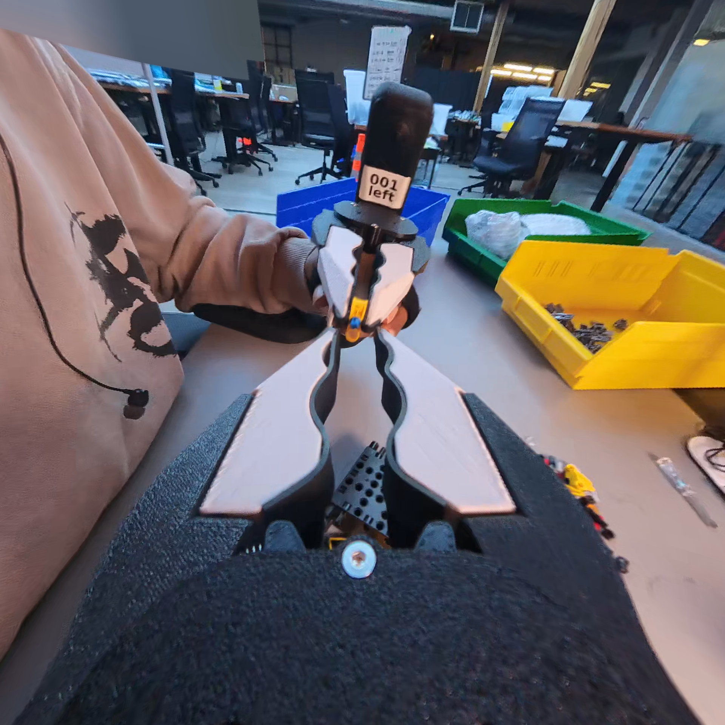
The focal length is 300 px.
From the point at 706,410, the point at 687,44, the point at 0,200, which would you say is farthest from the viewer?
the point at 687,44

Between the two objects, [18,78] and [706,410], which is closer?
[18,78]

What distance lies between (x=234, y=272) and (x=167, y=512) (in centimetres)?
32.3

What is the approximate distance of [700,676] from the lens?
0.575 feet

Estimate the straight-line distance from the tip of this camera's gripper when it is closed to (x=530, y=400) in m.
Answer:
0.266

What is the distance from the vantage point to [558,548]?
57mm

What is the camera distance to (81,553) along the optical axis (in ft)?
0.624

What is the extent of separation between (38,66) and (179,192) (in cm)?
12.8

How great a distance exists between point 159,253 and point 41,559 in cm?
27.8

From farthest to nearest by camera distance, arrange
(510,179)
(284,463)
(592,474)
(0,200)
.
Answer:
(510,179), (592,474), (0,200), (284,463)

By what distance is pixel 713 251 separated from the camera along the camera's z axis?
3480 millimetres

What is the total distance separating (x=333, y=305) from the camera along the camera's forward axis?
17.1 centimetres

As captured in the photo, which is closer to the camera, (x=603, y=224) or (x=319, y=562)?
(x=319, y=562)

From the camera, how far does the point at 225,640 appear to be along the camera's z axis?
0.043m

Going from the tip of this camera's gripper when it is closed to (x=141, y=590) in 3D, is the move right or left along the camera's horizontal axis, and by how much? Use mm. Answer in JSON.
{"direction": "left", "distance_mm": 37}

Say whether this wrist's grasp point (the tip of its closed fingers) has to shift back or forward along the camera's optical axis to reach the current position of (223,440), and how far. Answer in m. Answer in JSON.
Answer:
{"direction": "back", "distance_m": 0.074}

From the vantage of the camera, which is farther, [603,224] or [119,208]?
[603,224]

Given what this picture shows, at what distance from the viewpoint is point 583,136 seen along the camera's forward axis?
289.0 centimetres

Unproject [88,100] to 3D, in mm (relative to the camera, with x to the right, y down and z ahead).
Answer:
(-216, -207, 240)

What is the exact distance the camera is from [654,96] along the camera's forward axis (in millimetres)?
4396

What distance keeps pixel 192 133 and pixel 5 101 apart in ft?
12.711

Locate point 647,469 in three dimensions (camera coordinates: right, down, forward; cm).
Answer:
(26.3, 9.9, 28.1)

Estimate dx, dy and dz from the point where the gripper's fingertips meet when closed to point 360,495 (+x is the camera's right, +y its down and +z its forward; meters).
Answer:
(-0.002, 0.105, 0.054)

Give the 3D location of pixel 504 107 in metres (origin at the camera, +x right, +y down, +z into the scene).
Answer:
(2.123, -3.820, 4.555)

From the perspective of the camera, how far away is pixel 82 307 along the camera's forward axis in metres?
0.197

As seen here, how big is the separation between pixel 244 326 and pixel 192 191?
0.156 meters

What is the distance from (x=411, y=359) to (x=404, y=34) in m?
2.412
